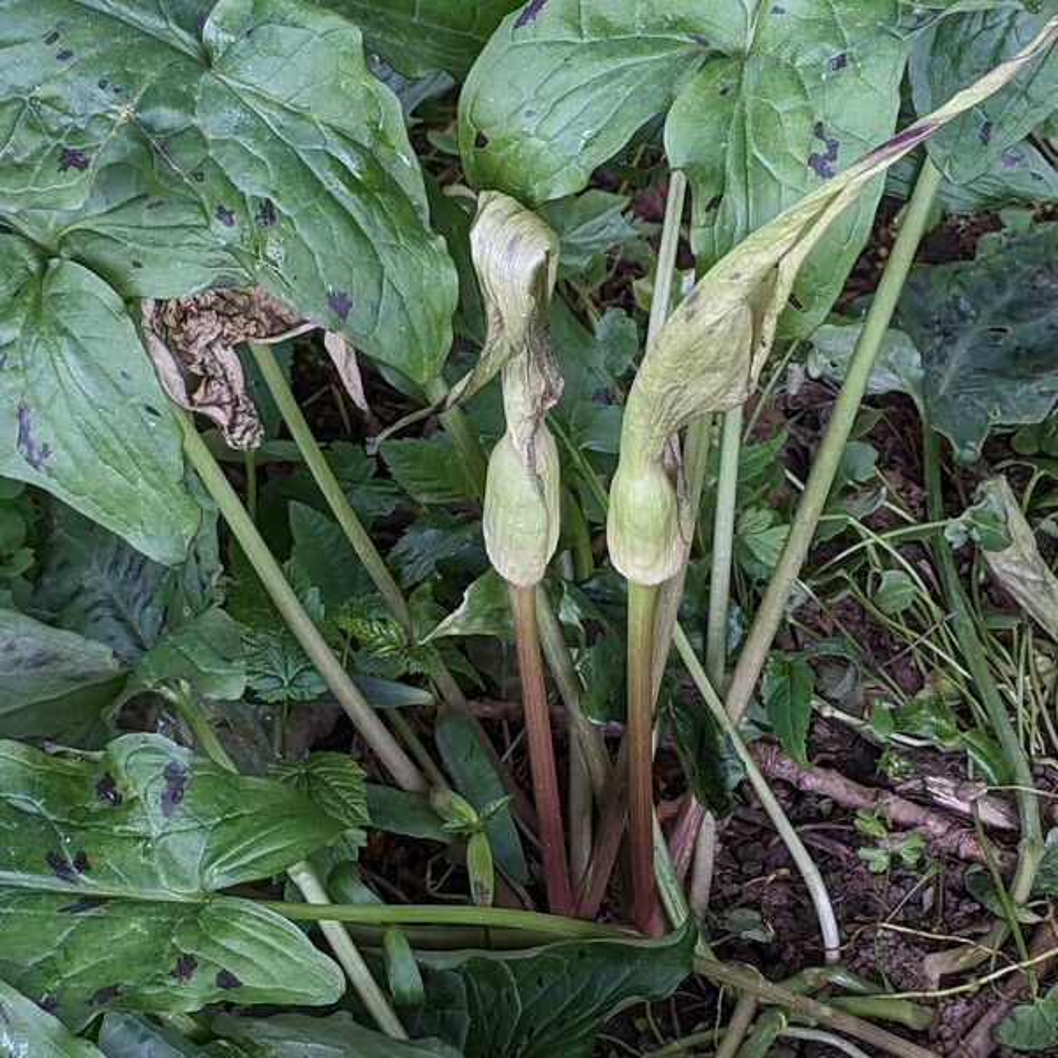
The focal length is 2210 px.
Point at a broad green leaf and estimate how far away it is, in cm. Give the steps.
Pixel: (549, 993)
Edge pixels: (418, 1025), (690, 961)
Size in pixels = √((690 - 418)² + (1025 - 961)²) = 279 px
Physical size ≈ 8.1 cm
Distance from the camera = focal length × physical size / size in pixels = 2210 × 8.1 / 279 = 64.2 cm
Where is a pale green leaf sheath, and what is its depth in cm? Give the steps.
Pixel: (526, 387)
Edge pixels: (512, 200), (526, 584)
Size in pixels = √((526 - 512)² + (584 - 200)²) = 384 px
Physical size ≈ 10.0 cm
Distance from the camera = focal length × physical size / size in pixels = 2210 × 10.0 / 384 = 57.6 cm
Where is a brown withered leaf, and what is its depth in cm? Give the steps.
Pixel: (212, 351)
Edge pixels: (212, 290), (231, 447)
Size in pixels = √((231 - 212)² + (447 - 290)²) = 158 px
Physical size ≈ 4.5 cm
Distance from the camera = focal length × physical size / size in pixels = 2210 × 4.5 / 158 = 62.9 cm
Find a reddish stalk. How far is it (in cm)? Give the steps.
Pixel: (542, 750)
Edge pixels: (521, 588), (559, 912)
Size in pixels = √((559 - 521)² + (912 - 588)²) = 326 px
Physical size ≈ 10.0 cm
Distance from the camera = focal length × physical size / size in pixels = 2210 × 10.0 / 326 = 67.8 cm
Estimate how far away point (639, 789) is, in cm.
67.1
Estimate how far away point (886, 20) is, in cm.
56.7
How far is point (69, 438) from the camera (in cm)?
57.2
